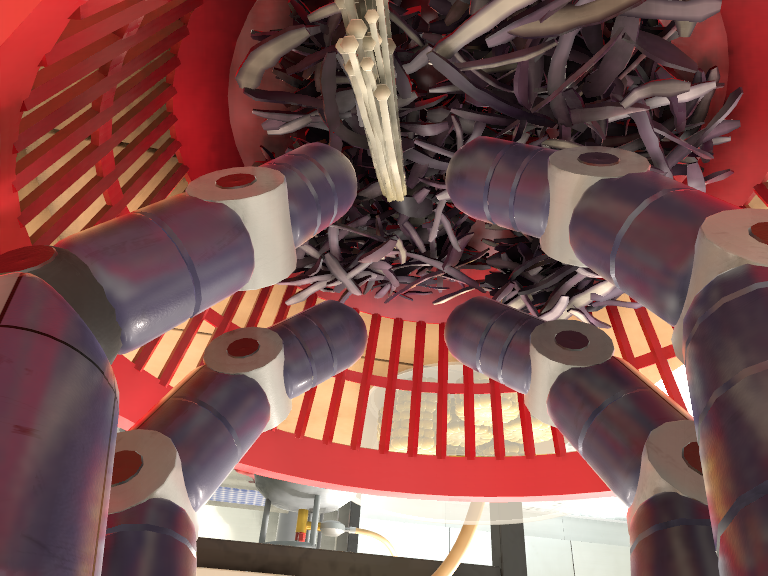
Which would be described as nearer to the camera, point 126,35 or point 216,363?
point 126,35

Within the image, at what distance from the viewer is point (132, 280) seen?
12.1 cm

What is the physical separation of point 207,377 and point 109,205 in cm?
7.0

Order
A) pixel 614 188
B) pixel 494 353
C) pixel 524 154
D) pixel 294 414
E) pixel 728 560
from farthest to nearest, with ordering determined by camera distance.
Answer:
1. pixel 294 414
2. pixel 494 353
3. pixel 524 154
4. pixel 614 188
5. pixel 728 560

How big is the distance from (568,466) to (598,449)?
13.3cm

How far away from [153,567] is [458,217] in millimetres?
177

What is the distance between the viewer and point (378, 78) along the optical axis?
0.16 meters

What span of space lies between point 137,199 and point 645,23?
0.736 ft

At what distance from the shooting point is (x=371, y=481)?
288 mm

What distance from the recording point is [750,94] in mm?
199

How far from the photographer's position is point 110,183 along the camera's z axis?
0.18 meters

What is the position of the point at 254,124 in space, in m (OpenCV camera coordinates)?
(-0.051, -0.065, 0.230)

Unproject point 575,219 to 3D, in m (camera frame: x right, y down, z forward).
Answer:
(0.048, -0.017, 0.146)

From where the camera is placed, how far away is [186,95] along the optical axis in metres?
0.20

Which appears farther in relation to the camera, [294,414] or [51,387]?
[294,414]

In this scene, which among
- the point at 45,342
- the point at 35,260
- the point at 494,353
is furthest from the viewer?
the point at 494,353

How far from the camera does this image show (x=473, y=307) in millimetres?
204

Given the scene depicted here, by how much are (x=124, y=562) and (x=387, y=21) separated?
14.9cm

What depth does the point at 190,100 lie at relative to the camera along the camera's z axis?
0.676 ft

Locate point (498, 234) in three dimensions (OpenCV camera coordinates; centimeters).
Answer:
(5.5, -2.6, 27.7)

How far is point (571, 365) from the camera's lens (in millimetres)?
173

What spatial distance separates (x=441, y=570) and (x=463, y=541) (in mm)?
35
